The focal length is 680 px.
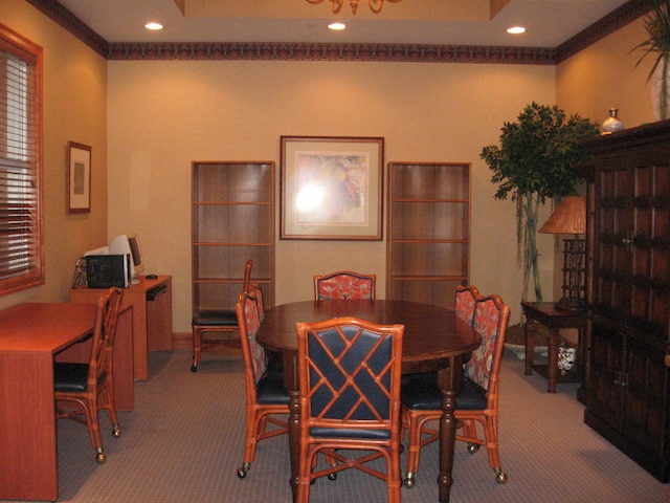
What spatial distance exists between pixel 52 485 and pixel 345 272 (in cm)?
250

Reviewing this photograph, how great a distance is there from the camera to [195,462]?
3.77 metres

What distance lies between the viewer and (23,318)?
4.05 meters

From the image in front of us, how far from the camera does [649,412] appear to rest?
11.8 feet

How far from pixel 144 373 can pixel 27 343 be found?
2.13m

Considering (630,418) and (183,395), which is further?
(183,395)

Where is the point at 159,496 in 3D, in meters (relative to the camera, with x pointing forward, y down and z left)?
(3.33, 1.20, 0.86)

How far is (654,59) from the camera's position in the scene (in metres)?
4.78

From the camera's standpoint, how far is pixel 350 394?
9.54 ft

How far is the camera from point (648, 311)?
11.9 ft

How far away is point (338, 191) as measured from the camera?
650 centimetres

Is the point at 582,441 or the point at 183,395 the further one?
the point at 183,395

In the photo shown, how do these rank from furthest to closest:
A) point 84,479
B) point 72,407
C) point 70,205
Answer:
1. point 70,205
2. point 72,407
3. point 84,479

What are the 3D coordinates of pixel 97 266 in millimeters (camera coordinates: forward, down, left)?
(5348, 120, 1874)

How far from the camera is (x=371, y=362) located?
9.38 feet

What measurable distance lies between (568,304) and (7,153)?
13.6 ft

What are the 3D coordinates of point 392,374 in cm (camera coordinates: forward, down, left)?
(287, 52, -24)

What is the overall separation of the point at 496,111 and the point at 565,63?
758mm

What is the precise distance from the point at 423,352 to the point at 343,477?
3.23ft

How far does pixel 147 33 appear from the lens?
19.9 ft

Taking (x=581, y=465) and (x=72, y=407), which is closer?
(x=581, y=465)

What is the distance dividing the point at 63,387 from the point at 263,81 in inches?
148

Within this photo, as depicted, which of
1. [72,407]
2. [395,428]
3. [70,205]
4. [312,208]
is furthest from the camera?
[312,208]
